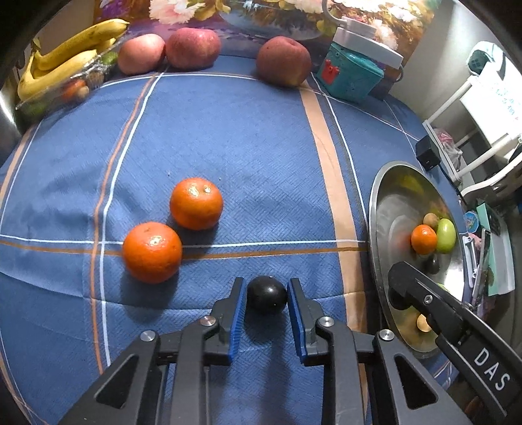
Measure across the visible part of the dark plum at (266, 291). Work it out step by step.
Physical span ≈ 2.6 cm
Edges: (266, 315), (267, 275)
Span in pixels = √((267 - 266)² + (315 - 275)²) = 40 px
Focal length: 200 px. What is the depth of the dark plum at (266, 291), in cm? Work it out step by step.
Distance = focal length × physical span / span in pixels = 200 × 2.6 / 40 = 13.0 cm
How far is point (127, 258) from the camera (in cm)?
9.8
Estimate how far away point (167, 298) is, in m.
0.121
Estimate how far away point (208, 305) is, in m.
0.128
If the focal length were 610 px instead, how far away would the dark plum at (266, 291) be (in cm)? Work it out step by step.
Distance = focal length × physical span / span in pixels = 610 × 2.6 / 40 = 39.6 cm
